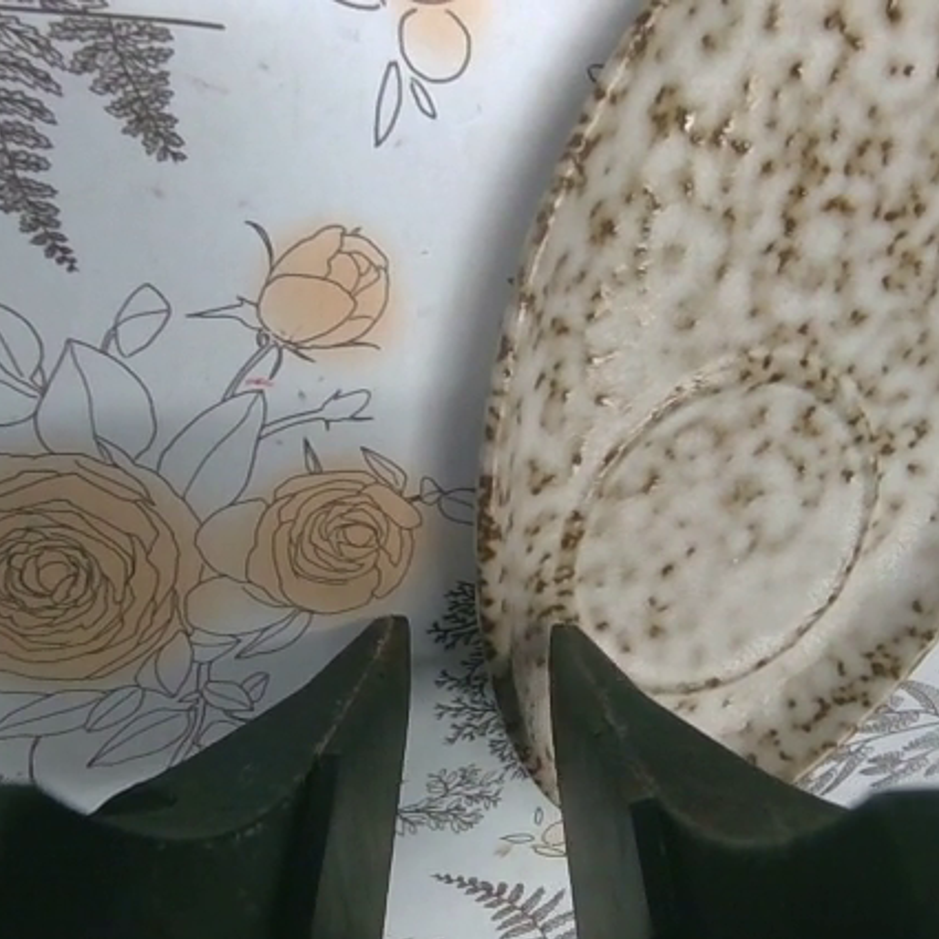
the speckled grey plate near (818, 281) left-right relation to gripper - Right
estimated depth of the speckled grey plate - 14.0 cm
